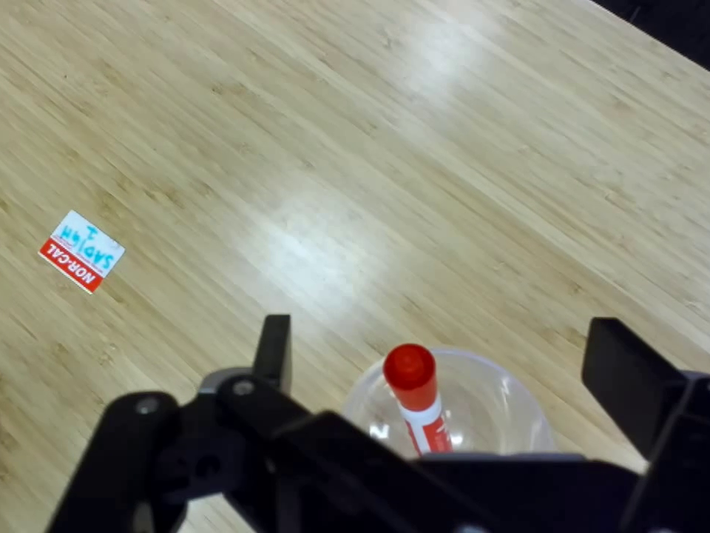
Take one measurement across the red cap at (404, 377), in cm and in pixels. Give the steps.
True span ~ 1.7 cm
Edges: (386, 379), (435, 376)
Apparent span = sqrt((435 - 386)**2 + (379 - 376)**2) = 49 px
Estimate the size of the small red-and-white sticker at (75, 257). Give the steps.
True span ~ 3.7 cm
Edges: (64, 273), (98, 229)
Apparent span = sqrt((98 - 64)**2 + (273 - 229)**2) = 56 px
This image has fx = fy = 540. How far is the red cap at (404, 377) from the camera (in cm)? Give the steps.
Depth = focal length * true span / apparent span = 540 * 1.7 / 49 = 18.7 cm
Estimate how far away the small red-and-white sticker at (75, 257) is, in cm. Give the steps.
Depth = focal length * true span / apparent span = 540 * 3.7 / 56 = 35.7 cm
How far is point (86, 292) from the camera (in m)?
0.36
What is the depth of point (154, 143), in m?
0.38
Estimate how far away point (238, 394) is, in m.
0.11
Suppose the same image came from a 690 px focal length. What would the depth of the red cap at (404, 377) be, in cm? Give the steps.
Depth = focal length * true span / apparent span = 690 * 1.7 / 49 = 23.9 cm
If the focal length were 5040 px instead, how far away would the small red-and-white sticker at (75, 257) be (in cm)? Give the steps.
Depth = focal length * true span / apparent span = 5040 * 3.7 / 56 = 333.0 cm
